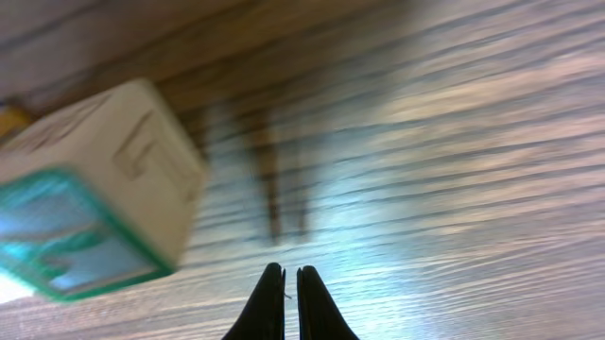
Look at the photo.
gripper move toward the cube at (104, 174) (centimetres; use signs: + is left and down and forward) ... (3.1, -5.0, -2.8)
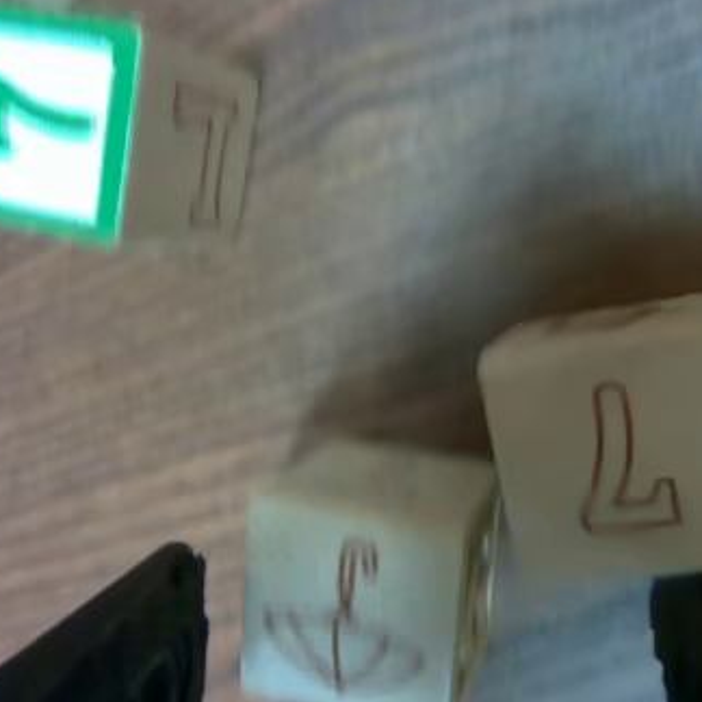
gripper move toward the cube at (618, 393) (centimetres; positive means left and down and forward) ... (-2.0, -3.2, -0.3)
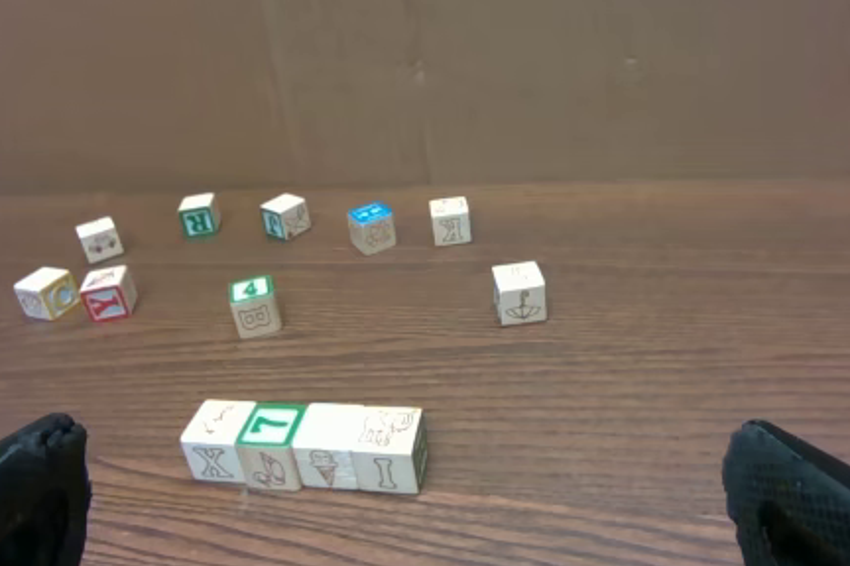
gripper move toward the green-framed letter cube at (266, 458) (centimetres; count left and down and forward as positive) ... (7.6, 16.5, 16.1)
